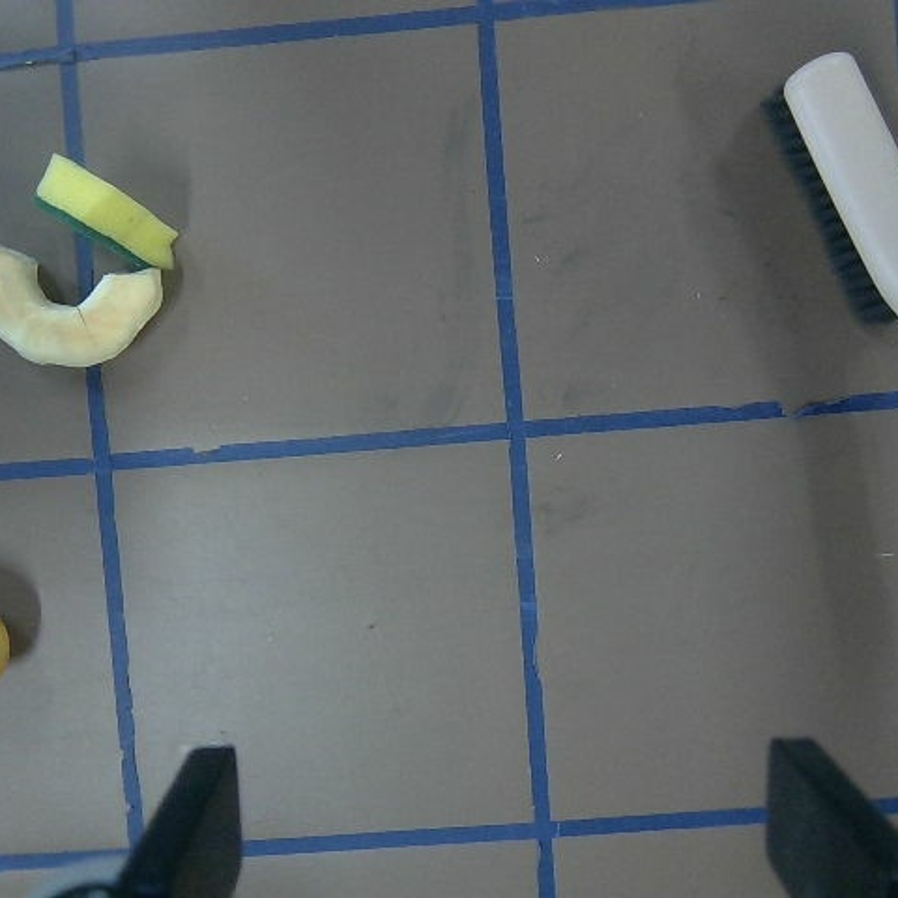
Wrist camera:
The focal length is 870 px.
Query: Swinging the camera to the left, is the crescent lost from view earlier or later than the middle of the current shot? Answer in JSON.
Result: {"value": "later"}
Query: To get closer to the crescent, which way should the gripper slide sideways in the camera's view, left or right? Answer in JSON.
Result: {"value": "left"}
